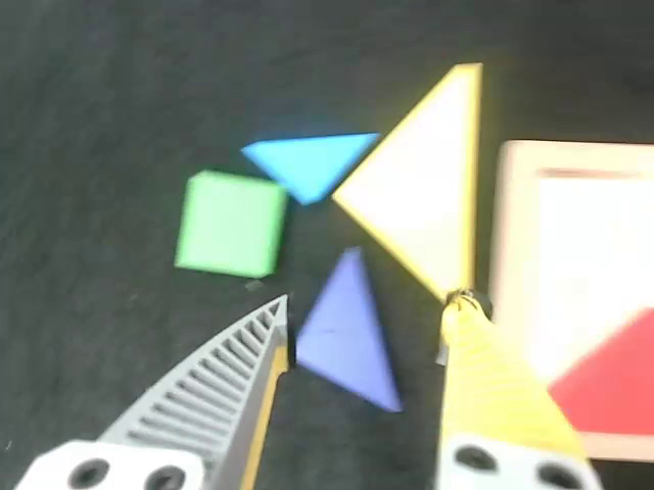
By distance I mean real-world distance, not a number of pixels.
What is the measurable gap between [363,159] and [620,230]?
0.327 feet

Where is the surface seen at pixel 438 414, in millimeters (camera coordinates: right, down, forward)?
(48, 68, 181)

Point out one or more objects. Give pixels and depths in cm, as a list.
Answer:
- tray [514,266]: 17.4 cm

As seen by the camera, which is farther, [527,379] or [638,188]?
[638,188]

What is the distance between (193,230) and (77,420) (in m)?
0.093

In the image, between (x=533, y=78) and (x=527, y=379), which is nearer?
(x=527, y=379)

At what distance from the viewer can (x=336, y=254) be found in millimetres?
181

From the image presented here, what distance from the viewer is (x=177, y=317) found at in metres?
0.185

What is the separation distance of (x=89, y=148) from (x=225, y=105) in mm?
57

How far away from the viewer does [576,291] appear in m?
0.175

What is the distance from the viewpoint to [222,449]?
7.8cm

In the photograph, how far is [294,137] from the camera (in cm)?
18.2

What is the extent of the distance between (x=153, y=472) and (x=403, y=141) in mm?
143

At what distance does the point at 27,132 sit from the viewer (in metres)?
0.188

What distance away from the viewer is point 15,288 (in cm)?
18.8

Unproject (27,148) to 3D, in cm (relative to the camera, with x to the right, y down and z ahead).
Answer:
(-11.6, -3.7, 18.8)

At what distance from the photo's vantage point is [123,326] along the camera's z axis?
18.6 centimetres
